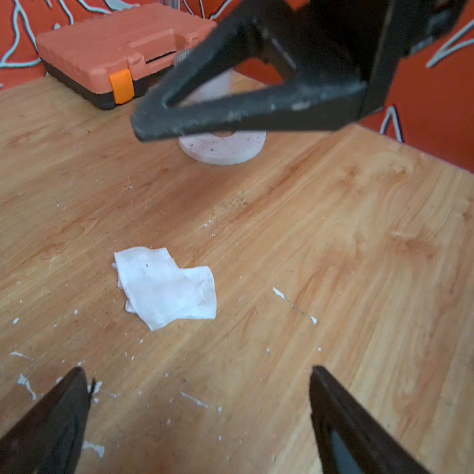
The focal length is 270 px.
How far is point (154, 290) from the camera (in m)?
0.23
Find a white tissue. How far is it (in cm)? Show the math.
Pixel: (169, 293)
Edge pixels: (125, 292), (212, 275)
Size in pixels = sqrt((212 - 125)^2 + (292 - 275)^2) = 89 px
Real size ≈ 7.7 cm
Depth = focal length * real size / size in pixels = 270 * 7.7 / 89 = 23.4 cm
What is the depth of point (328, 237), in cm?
26.7
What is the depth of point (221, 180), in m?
0.32
